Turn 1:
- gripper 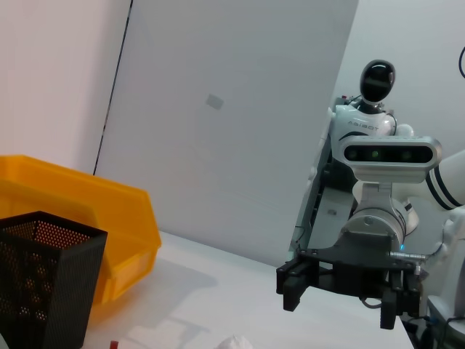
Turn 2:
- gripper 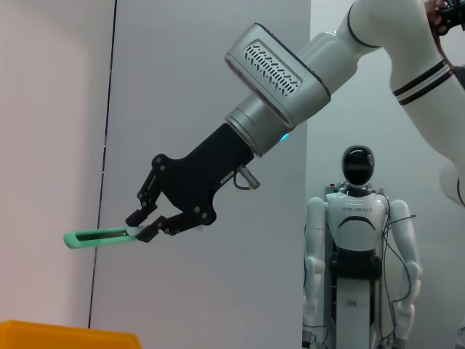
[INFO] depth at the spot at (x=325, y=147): 280.9 centimetres
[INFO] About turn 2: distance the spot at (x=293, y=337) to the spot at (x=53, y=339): 41.1 centimetres
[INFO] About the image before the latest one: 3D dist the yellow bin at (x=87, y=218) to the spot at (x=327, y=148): 221.9 centimetres
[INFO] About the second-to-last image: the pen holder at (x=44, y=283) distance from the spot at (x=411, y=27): 272.3 centimetres
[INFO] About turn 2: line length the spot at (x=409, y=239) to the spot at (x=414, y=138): 74.0 centimetres
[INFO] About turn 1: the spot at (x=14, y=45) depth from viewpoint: 60.8 centimetres
